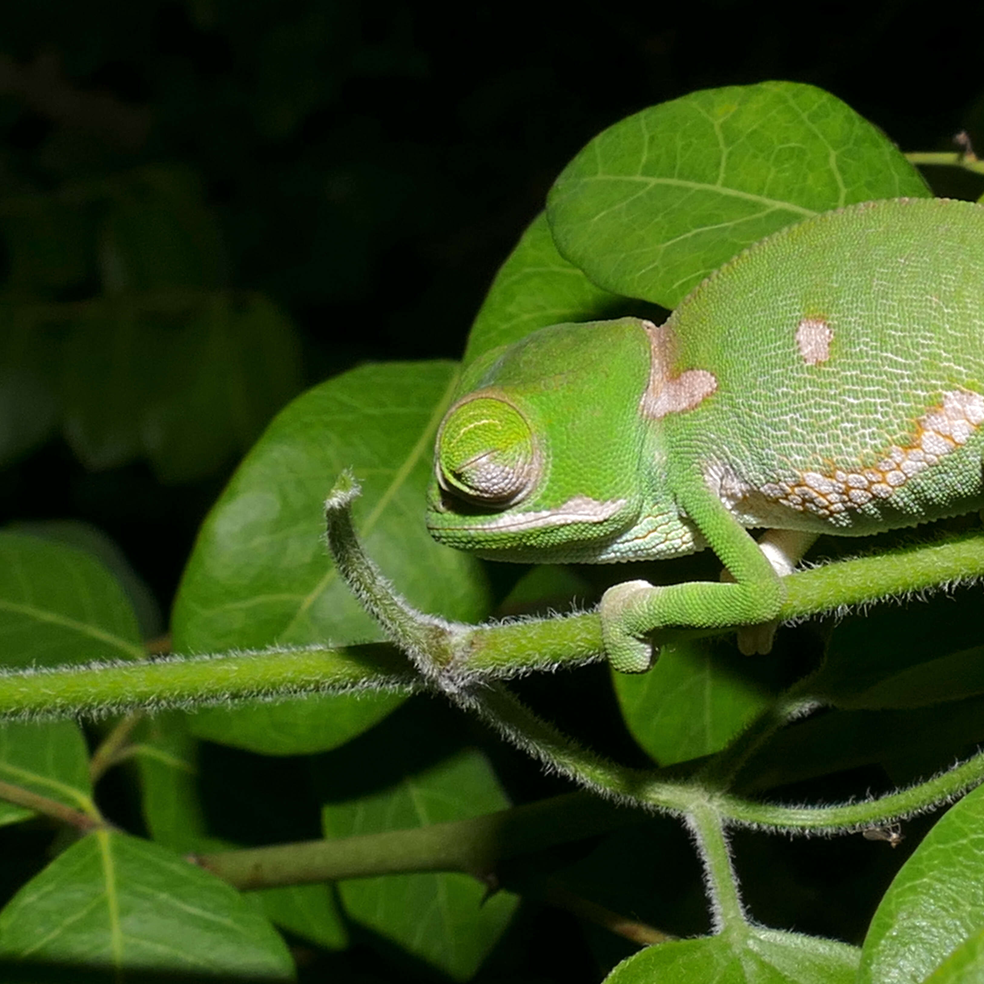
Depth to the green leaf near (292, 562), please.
About 202 mm.
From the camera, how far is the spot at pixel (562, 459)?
About 167 mm.
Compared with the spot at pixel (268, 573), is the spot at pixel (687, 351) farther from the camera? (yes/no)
No.
